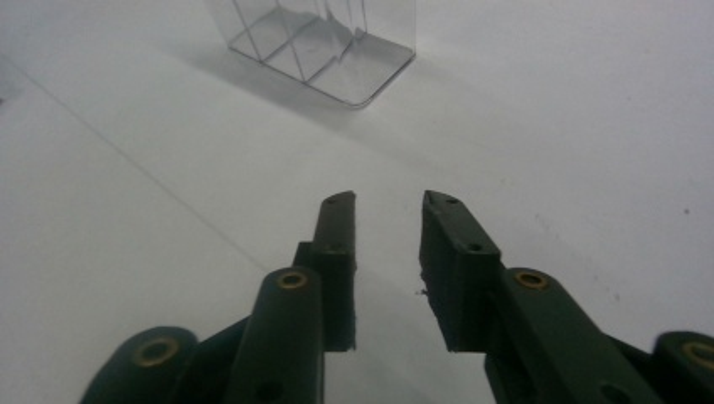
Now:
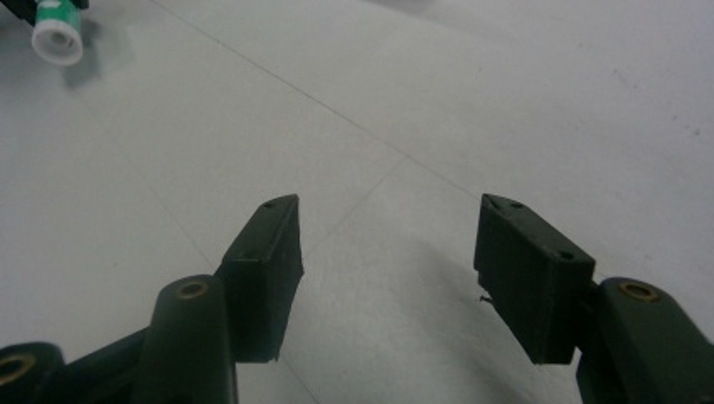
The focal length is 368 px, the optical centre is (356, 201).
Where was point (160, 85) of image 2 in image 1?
[47, 209]
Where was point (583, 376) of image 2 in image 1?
on the gripper
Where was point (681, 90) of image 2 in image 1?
[599, 241]
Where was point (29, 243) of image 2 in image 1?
out of view
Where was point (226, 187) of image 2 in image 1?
hidden
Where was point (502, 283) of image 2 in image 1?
on the gripper
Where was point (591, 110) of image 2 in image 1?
[517, 264]
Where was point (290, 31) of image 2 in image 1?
[201, 143]
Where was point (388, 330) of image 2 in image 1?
out of view
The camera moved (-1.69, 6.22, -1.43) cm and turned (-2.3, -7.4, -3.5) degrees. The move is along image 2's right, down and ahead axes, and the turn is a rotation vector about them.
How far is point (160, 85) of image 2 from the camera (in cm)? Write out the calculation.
Match in image 1: (47, 209)
Lens distortion: small
Without the rotation = (47, 209) rotated by (2.3, 7.4, 3.5) degrees = (121, 178)
Disparity in y = 178 - 85 = 93 px
Pixels from centre = 178 - 201 = -23 px
Depth = (focal length × move down - pixels from centre × move ahead) / disparity = (368 × 6.22 - (-23) × (-1.43)) / 93 = (2288.96 - 32.89) / 93 = 2256.07 / 93 = 24.3 cm
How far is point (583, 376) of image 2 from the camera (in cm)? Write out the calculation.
Match in image 1: it moves with the camera, so can't triangulate
Depth by eye ≈ 7.0 cm
